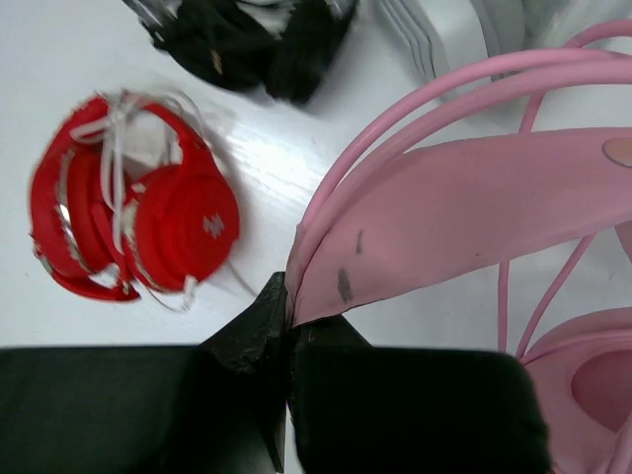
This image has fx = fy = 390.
distance camera to the spot at pixel [477, 14]: 185mm
the spot at pixel [429, 18] camera distance: 192mm
front-most of the spot at pixel [30, 283], the spot at pixel [482, 224]: The spot at pixel [482, 224]
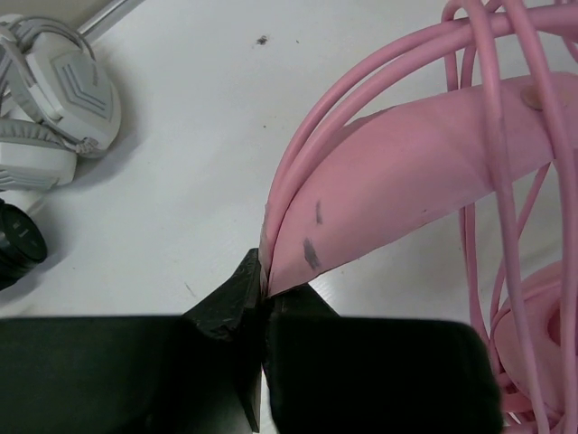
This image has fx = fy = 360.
distance camera to the spot at pixel [15, 242]: 330mm
the spot at pixel [527, 45] camera distance: 92mm
front-most of the spot at pixel [497, 344], the spot at pixel [25, 335]: The spot at pixel [25, 335]
